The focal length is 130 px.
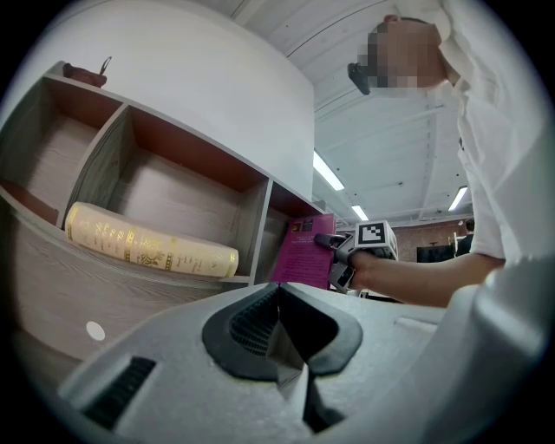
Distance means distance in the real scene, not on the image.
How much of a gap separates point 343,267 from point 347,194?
3596 mm

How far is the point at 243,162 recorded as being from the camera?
24.1 cm

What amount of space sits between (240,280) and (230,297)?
0.434 feet

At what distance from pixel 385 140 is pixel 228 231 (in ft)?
8.22

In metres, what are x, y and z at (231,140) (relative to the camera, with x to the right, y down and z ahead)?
(-0.147, -0.248, 0.363)

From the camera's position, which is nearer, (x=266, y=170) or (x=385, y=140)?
(x=266, y=170)

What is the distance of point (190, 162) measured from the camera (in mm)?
249

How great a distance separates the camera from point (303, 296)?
0.276ft

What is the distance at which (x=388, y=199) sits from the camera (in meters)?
3.02

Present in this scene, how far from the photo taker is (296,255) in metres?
0.38

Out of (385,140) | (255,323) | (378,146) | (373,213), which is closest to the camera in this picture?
(255,323)

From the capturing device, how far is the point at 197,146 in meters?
0.20

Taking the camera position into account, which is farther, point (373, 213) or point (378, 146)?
point (373, 213)

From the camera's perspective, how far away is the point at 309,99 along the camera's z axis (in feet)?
2.79

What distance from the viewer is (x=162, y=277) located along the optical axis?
0.662 ft

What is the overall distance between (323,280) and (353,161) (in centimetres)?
259.2

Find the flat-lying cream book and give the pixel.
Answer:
(146,251)

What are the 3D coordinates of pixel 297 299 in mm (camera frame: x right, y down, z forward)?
(14, 57, 84)
